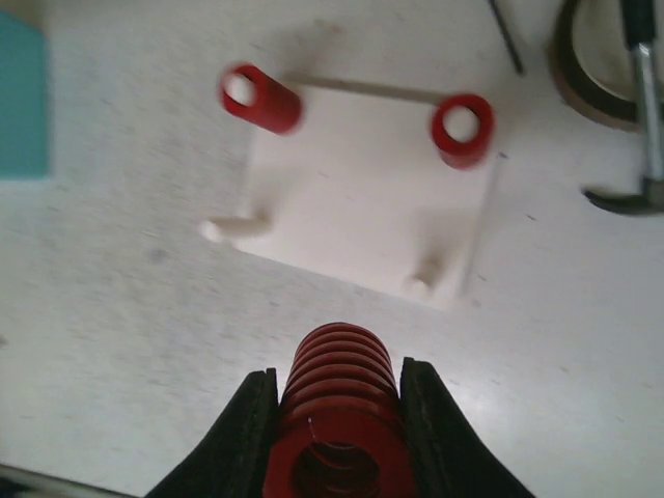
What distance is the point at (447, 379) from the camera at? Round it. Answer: 0.26 metres
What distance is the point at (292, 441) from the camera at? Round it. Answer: 0.08 metres
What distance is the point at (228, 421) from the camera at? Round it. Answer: 0.07 metres
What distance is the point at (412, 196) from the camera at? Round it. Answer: 0.25 metres
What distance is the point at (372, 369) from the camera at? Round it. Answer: 0.10 metres
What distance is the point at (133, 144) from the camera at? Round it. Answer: 0.33 metres
